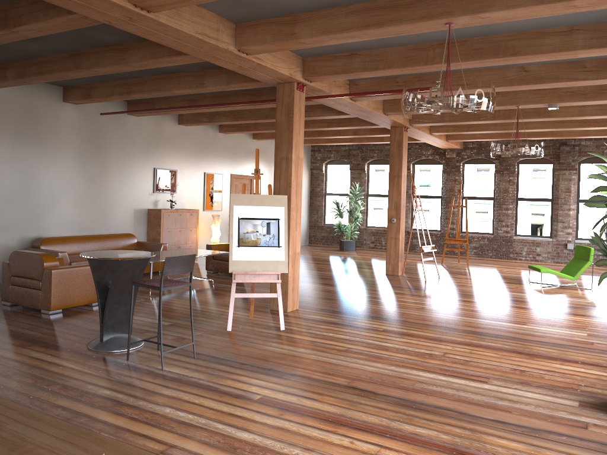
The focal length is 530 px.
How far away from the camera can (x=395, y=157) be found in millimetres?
10904

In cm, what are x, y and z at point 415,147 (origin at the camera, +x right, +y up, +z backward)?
(332, 165, -1561)

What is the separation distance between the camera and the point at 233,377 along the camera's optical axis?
4436mm

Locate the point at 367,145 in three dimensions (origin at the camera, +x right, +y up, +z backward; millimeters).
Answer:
(1989, 1805, -16390)

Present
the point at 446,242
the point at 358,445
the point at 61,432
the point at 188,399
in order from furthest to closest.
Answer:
the point at 446,242
the point at 188,399
the point at 358,445
the point at 61,432

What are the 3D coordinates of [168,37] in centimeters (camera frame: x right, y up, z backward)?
(-134, 164, -519)

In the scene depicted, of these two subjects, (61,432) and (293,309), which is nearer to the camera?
(61,432)

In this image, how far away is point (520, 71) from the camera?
22.9ft

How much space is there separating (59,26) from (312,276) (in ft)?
21.7

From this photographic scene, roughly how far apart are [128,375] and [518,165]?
12.6 metres

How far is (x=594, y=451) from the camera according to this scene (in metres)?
3.30

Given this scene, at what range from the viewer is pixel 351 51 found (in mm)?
6549

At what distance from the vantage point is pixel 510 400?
4112mm

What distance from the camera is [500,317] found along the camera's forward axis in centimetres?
716

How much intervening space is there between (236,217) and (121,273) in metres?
1.60

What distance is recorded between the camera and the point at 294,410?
3.79 metres

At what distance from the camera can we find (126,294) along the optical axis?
17.3 feet

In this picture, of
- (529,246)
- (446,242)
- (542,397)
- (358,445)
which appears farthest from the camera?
(529,246)

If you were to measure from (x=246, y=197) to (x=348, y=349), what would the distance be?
7.15 ft

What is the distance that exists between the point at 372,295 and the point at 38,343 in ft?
16.3

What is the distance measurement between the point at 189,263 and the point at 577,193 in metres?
12.0

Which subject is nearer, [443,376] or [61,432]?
[61,432]

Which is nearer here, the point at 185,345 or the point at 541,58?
the point at 185,345
